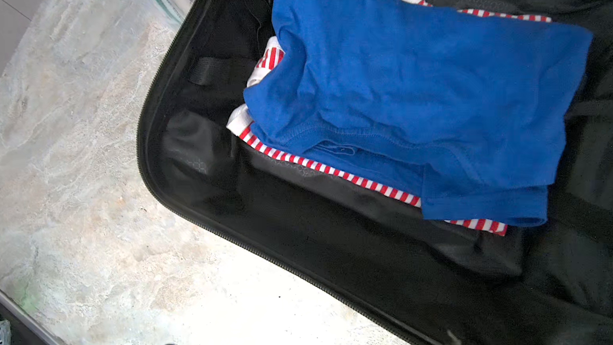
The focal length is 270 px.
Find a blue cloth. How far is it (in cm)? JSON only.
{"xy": [421, 97], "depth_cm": 23.6}
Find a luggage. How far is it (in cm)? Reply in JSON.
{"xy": [561, 301], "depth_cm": 19.6}
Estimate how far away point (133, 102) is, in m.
0.376
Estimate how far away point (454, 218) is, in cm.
21.9
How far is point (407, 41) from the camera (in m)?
0.244
